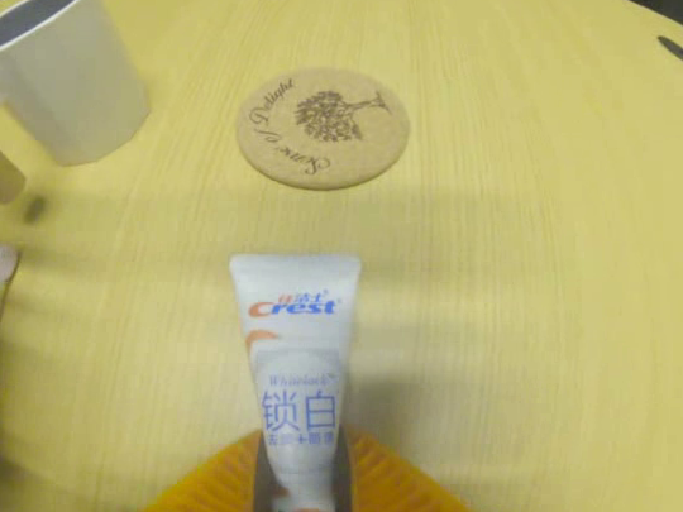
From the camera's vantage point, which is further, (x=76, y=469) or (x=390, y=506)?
(x=76, y=469)

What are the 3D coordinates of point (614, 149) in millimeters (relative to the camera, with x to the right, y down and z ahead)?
(167, -73, 199)

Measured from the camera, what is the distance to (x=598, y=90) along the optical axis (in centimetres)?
22.2

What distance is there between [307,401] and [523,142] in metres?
0.182

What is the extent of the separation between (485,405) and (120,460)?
151 mm

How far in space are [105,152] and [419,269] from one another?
17.4cm

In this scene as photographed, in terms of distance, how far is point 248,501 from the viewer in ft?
0.289

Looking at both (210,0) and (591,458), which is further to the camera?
(210,0)

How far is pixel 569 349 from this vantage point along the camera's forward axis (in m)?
0.154

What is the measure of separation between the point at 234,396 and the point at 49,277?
113mm

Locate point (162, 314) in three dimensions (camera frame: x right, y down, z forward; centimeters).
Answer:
(-7.4, 2.8, 15.7)

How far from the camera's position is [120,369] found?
14.6 cm

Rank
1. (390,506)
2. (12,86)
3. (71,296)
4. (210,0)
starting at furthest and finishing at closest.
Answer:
(210,0)
(71,296)
(12,86)
(390,506)

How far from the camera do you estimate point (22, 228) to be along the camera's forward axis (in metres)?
0.171

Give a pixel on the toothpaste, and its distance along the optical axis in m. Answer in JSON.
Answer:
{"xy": [299, 391], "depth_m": 0.118}

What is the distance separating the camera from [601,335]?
0.511 feet

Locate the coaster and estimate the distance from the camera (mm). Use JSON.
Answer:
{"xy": [321, 128], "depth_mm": 197}

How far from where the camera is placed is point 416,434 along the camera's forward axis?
141mm

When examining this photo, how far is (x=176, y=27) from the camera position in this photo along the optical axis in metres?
0.248
